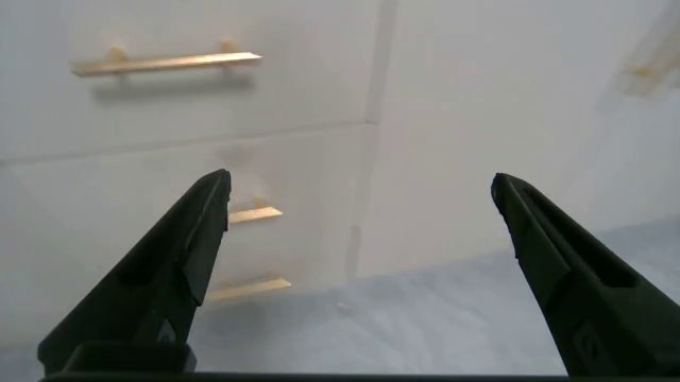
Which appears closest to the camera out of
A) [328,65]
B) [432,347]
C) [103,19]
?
[103,19]

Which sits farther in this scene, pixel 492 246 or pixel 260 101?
pixel 492 246

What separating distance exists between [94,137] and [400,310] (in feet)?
2.333

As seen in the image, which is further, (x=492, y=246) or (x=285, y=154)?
(x=492, y=246)

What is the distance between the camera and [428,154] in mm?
563

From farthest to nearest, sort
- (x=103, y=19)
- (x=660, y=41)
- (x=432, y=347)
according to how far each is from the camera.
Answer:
(x=432, y=347), (x=660, y=41), (x=103, y=19)

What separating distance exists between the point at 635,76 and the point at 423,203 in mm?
397

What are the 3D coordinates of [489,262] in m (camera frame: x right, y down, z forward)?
(0.410, 0.196, 0.929)

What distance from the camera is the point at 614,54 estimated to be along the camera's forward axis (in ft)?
1.651

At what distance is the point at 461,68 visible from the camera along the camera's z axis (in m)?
0.452

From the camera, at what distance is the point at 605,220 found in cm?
95.0

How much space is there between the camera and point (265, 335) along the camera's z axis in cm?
79.0

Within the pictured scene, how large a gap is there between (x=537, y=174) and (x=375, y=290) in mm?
451

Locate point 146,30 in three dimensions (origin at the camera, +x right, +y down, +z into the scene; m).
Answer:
(-0.177, -0.149, 0.321)

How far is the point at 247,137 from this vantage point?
0.442m

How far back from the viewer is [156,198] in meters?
0.480

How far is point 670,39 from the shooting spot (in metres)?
0.512

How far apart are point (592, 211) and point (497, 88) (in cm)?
62.2

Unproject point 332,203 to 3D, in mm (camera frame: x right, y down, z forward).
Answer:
(-8, 22, 590)

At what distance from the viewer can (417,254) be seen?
0.829 meters

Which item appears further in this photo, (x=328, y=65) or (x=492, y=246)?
(x=492, y=246)

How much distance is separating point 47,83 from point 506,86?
55.0cm

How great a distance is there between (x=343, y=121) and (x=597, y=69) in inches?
15.76
